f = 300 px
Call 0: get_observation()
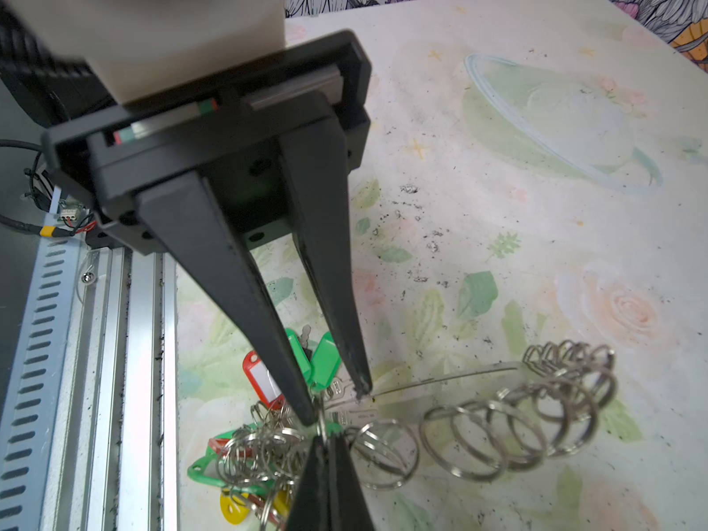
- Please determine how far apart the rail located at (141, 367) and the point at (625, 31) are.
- 76.0 centimetres
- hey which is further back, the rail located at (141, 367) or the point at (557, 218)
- the point at (557, 218)
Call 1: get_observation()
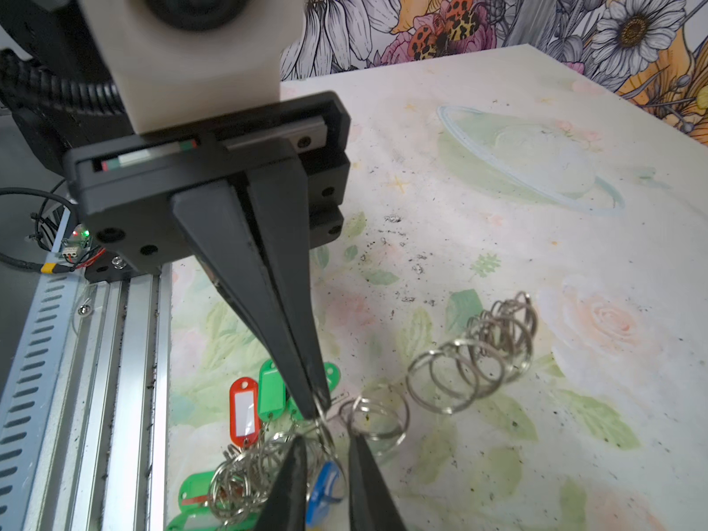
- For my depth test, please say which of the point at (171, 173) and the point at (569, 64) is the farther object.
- the point at (569, 64)
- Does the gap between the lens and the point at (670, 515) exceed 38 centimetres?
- no
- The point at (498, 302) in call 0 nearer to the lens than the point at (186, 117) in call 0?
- no
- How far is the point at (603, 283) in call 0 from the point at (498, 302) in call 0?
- 10.1 centimetres
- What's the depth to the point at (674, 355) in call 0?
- 26.2 centimetres
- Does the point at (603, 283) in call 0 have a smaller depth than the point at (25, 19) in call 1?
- no
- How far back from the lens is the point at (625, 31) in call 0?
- 50.8 centimetres
